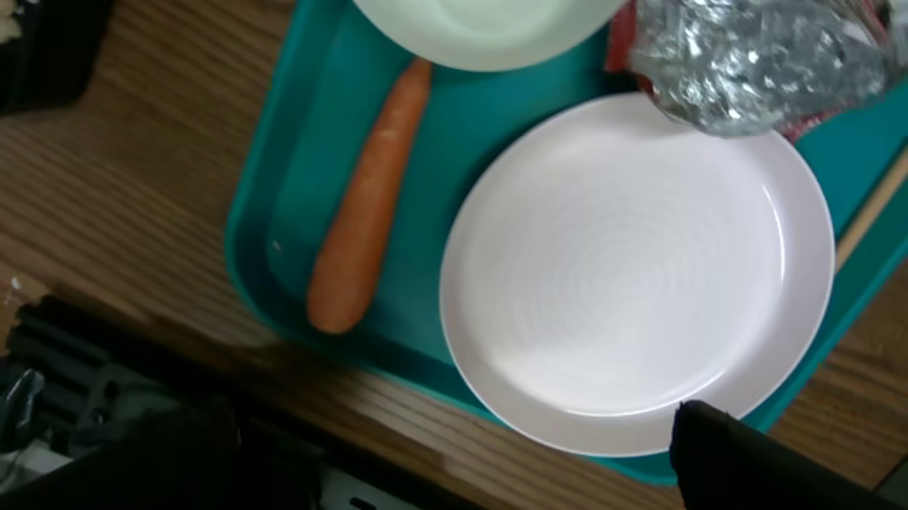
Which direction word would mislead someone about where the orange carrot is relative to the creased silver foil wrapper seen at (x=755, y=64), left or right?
right

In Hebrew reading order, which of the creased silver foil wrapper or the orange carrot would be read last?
the orange carrot

